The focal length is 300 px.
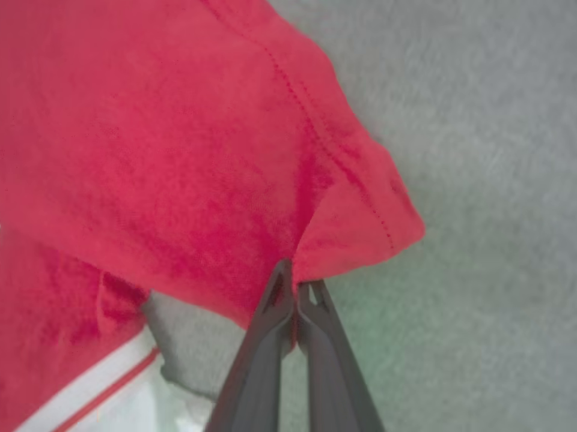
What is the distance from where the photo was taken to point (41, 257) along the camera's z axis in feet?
0.410

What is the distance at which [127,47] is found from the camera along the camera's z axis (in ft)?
0.394

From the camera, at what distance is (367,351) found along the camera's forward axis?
0.135 metres

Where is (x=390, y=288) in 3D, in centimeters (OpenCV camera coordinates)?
(4.5, 3.3, 13.2)

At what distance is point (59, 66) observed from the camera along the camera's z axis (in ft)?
0.397

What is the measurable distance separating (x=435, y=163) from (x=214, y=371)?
5.44 inches

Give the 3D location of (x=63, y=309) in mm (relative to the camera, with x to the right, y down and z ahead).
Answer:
(-96, 40, 124)

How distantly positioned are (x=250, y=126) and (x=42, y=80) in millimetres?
91

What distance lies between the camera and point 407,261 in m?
0.131

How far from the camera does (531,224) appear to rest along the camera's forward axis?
0.130 metres

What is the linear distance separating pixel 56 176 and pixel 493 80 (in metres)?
0.192

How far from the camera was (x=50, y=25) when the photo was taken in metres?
0.121

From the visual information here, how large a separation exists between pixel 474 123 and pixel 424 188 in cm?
3.6

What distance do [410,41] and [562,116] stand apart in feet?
0.252

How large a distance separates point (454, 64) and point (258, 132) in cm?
9.1

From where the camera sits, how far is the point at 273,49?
116 mm

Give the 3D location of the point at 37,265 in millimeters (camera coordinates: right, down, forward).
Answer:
(-108, 21, 125)

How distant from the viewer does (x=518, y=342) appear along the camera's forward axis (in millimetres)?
134
